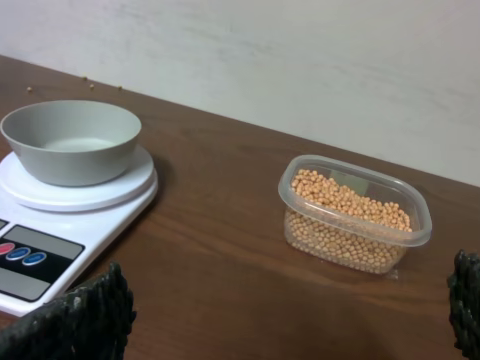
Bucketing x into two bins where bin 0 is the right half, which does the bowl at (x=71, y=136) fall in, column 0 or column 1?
column 1
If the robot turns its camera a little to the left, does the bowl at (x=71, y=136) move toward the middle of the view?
yes
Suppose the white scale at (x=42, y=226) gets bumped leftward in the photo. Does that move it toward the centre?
no
